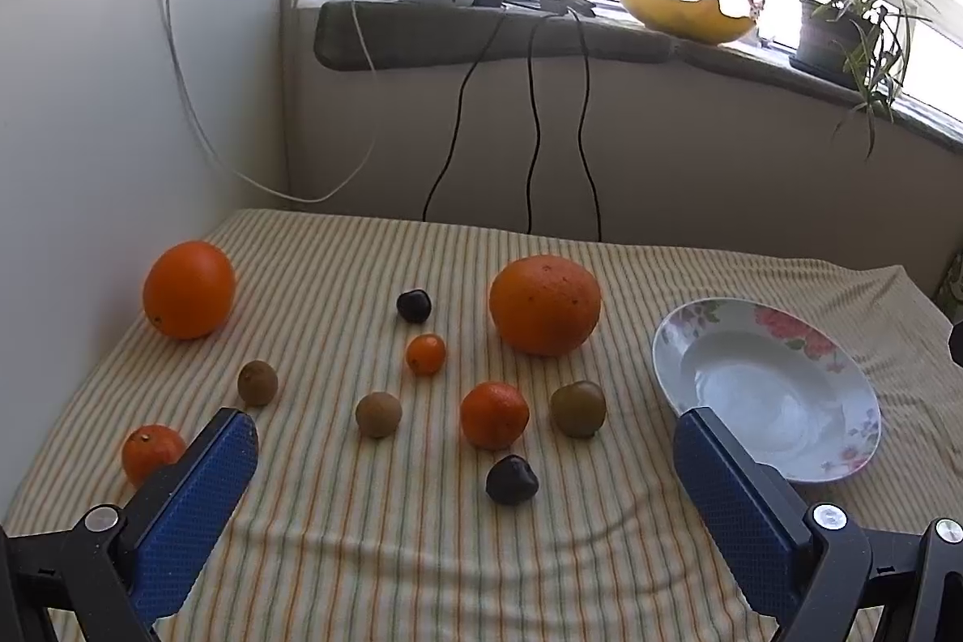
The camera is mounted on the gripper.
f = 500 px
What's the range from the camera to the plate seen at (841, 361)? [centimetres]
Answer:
About 29.3 centimetres from the camera.
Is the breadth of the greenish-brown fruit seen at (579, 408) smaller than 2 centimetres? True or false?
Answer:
False
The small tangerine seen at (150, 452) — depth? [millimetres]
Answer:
201 millimetres.
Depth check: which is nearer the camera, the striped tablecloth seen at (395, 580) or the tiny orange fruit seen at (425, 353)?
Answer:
Should be the striped tablecloth.
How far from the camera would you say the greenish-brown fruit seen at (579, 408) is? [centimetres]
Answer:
It's 26.8 centimetres away.
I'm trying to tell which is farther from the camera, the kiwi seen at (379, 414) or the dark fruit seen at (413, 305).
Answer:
The dark fruit is the farther one.
